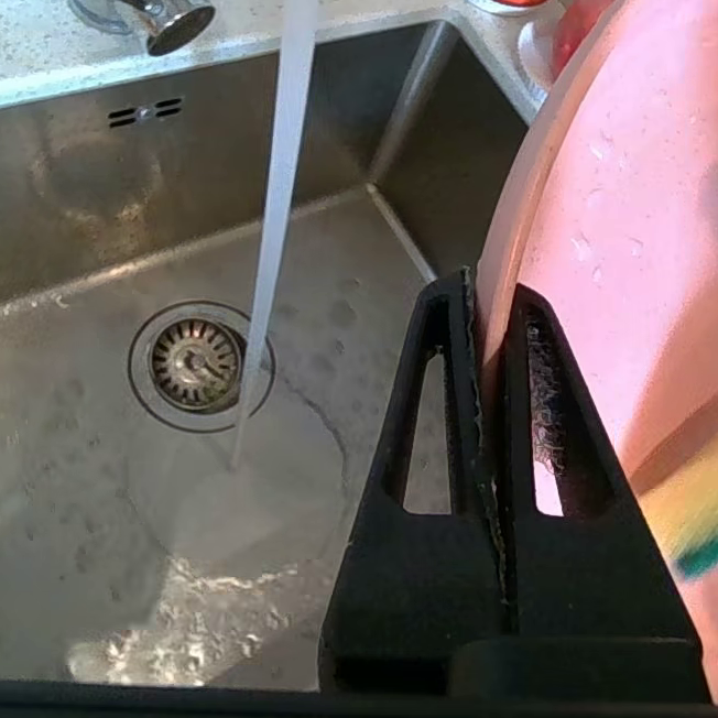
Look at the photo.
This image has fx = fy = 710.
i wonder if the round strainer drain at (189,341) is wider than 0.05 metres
yes
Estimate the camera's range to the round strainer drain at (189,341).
0.571 metres
